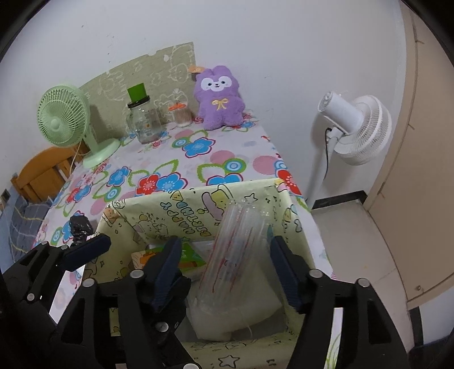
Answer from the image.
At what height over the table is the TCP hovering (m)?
The drop is 0.093 m.
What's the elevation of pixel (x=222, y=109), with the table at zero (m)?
It's 0.057 m up.
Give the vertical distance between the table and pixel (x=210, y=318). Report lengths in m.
It's 0.040 m up.
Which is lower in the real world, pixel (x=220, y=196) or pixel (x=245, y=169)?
Pixel (x=245, y=169) is lower.
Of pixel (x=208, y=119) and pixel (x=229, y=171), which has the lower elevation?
It's pixel (x=229, y=171).
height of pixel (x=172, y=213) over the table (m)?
Its height is 0.077 m.
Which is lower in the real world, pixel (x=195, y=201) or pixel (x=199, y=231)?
Pixel (x=199, y=231) is lower.
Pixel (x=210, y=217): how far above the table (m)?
It's 0.063 m up.
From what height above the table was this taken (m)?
The camera is at 0.210 m.
